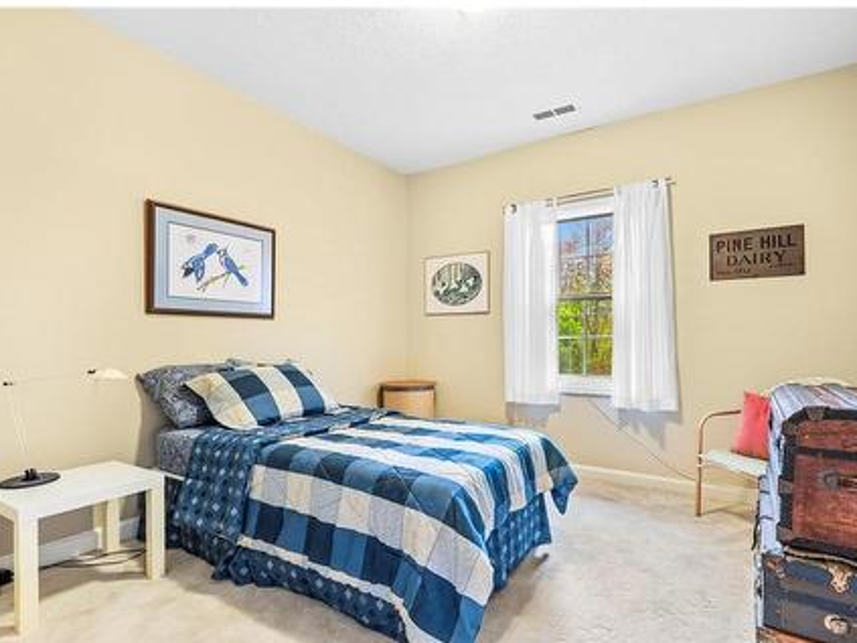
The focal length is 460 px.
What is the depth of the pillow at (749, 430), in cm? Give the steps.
Endpoints: (762, 393), (749, 457)
Real span ≈ 37.9 cm
Apparent span = √((762 − 749)² + (457 − 393)²) = 65 px
Distance from the camera = focal length × real span / apparent span = 460 × 37.9 / 65 = 268.2 cm
